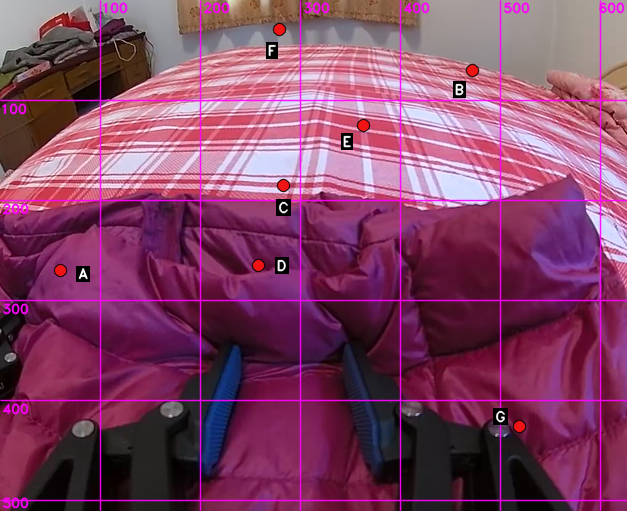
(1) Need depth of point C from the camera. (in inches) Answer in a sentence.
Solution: Relative to the camera, point C sits at a depth of 8.1in.
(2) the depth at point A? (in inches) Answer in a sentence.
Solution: From the look of it, point A is 4.1in from the camera.
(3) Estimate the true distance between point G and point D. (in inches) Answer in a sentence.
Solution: The direct distance between point G and point D works out to 4.5in.
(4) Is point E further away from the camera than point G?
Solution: Yes
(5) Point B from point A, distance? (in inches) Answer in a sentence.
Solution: Between point B and point A, the distance is 37.7in.
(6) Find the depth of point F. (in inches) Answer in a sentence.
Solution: Point F appears at a camera distance of 55.2in.
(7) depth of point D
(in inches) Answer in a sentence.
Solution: Measured from the camera, point D is 4.6in away.
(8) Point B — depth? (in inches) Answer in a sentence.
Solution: The estimated depth of point B from the camera is 26.0in.
